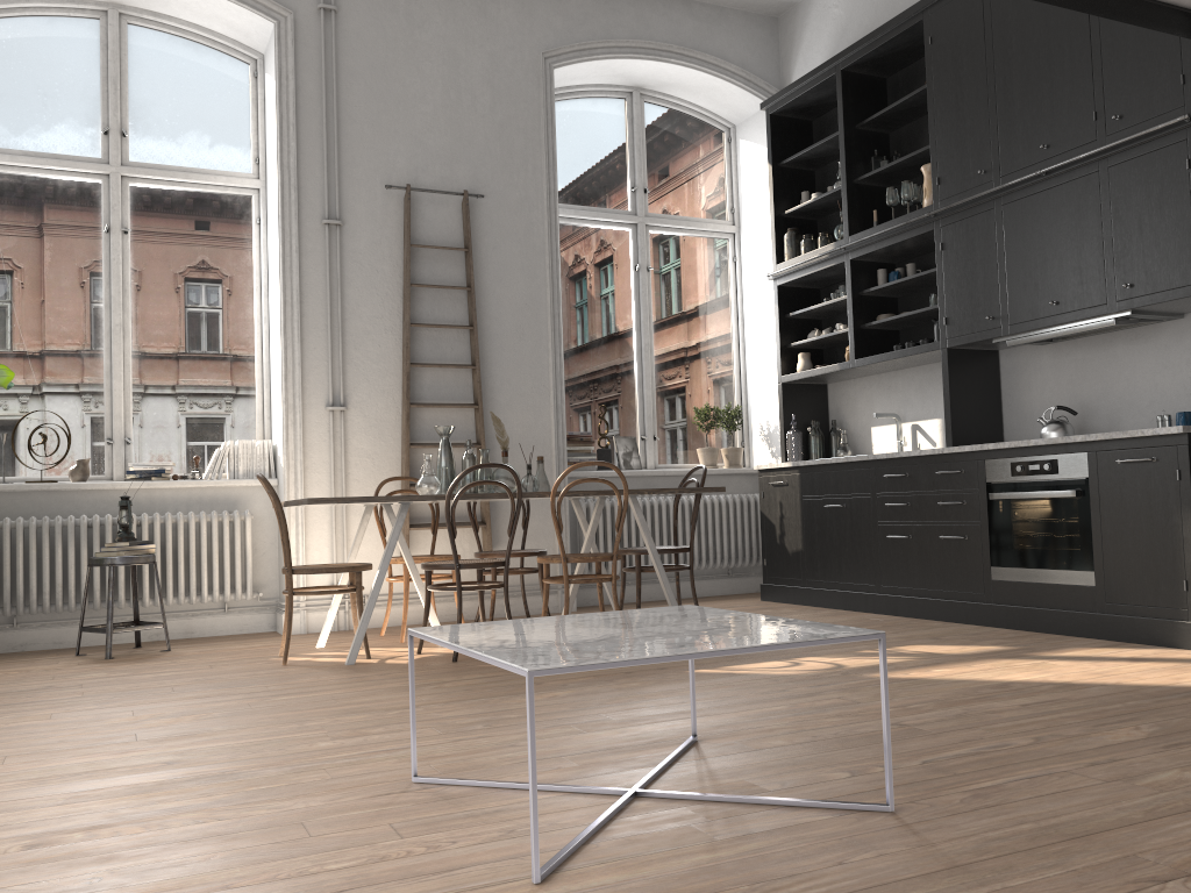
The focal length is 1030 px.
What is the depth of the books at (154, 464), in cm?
621.3
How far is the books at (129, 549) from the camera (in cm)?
562.5
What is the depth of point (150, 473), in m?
6.18
